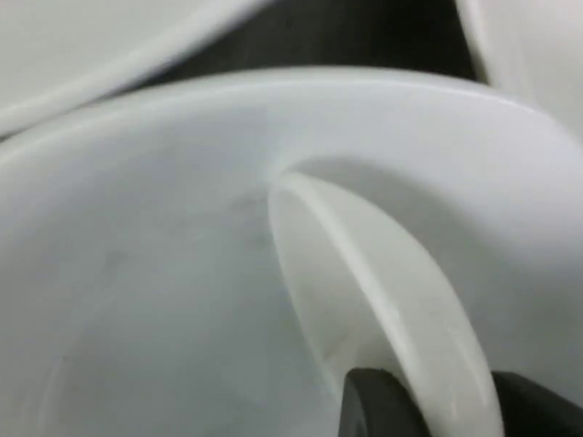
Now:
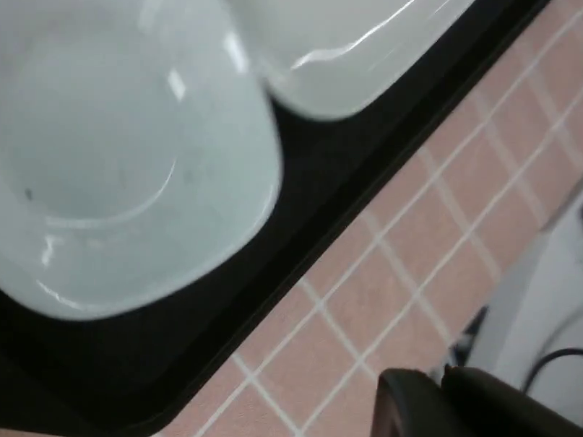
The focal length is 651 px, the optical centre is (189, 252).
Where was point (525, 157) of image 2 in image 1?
out of view
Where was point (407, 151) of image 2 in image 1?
out of view
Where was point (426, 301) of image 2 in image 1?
out of view
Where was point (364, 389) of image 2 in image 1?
out of view
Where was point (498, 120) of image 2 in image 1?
out of view
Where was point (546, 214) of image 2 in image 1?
out of view
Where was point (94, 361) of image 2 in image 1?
out of view
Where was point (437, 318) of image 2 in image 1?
out of view
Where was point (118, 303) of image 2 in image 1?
out of view
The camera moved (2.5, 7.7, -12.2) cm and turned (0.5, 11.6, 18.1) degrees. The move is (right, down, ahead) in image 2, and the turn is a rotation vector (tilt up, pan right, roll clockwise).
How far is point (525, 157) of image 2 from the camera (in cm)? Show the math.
In image 1: out of view, so can't triangulate
Estimated depth ≈ 36.7 cm
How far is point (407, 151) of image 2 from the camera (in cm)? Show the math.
In image 1: out of view, so can't triangulate
Estimated depth ≈ 32.4 cm
